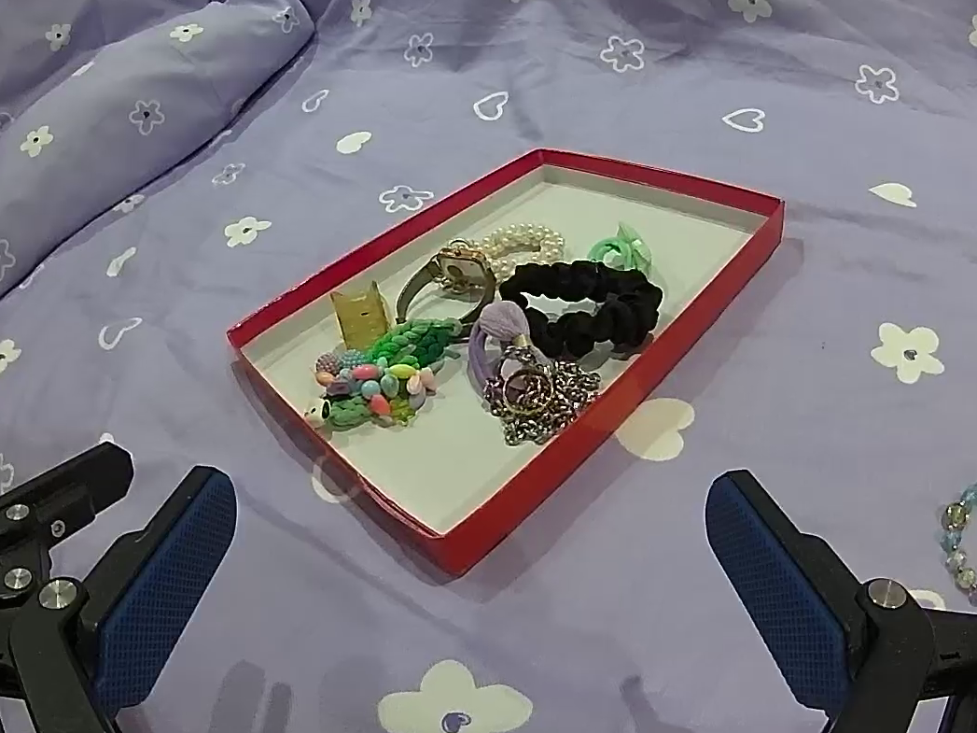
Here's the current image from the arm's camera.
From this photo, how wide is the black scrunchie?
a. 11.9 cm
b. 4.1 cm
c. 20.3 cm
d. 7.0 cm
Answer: d
